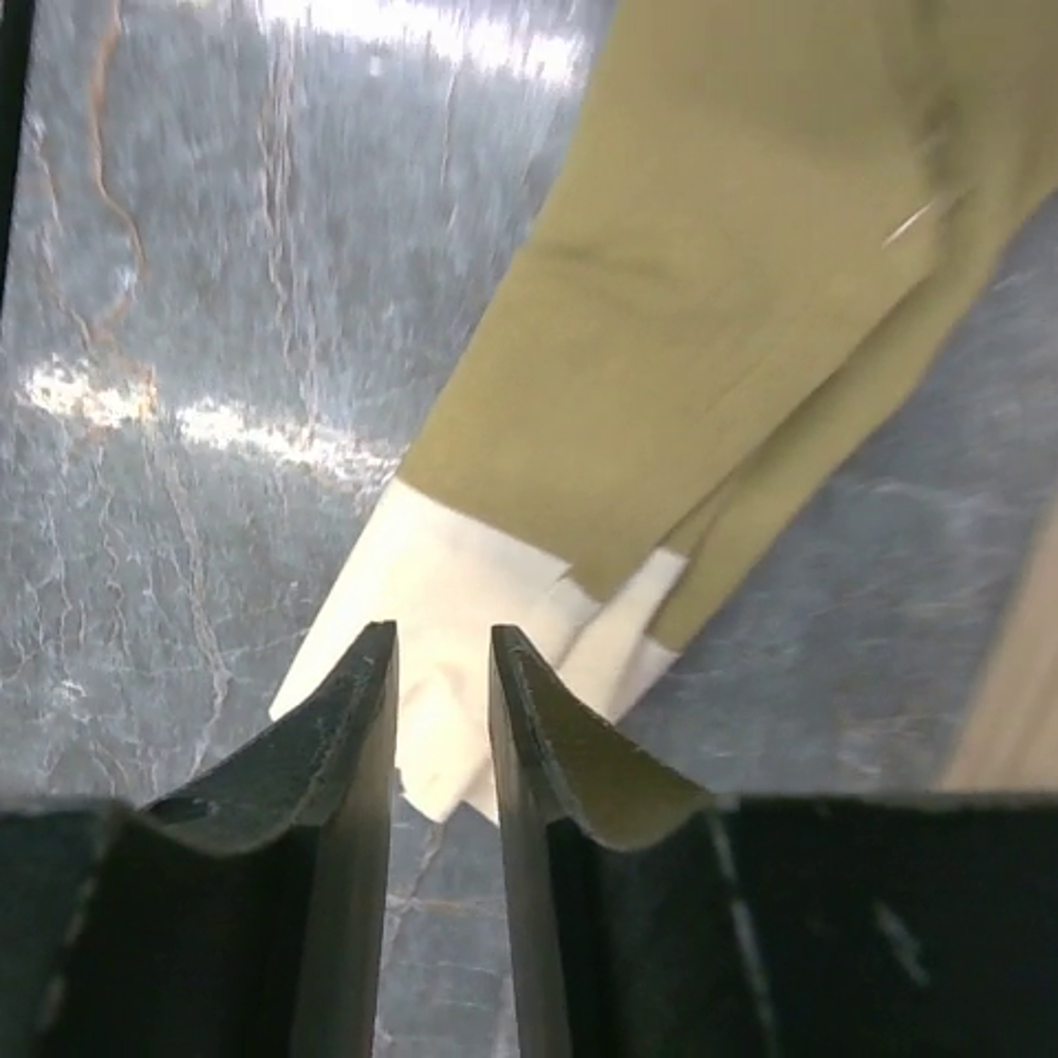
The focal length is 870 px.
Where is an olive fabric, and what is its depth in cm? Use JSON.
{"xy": [794, 192], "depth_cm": 18.1}
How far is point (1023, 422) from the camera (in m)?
0.205
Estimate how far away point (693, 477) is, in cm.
19.3
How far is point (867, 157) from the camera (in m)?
0.177
